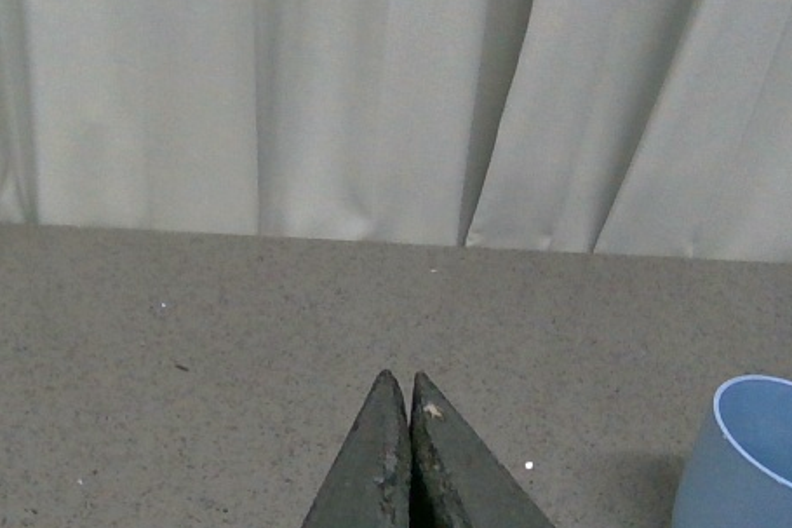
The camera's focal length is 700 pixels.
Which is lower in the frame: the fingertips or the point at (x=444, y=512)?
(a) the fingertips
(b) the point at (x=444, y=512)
b
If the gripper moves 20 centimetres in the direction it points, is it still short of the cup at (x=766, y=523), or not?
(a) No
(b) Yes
a
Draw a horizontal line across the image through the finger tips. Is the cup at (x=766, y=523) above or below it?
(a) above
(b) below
b
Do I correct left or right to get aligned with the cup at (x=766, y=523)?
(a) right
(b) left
a
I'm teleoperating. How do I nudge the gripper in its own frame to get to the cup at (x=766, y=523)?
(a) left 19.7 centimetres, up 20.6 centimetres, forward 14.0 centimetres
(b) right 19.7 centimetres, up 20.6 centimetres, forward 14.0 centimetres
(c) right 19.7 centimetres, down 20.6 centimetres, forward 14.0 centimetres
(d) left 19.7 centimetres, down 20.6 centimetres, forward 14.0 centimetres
c
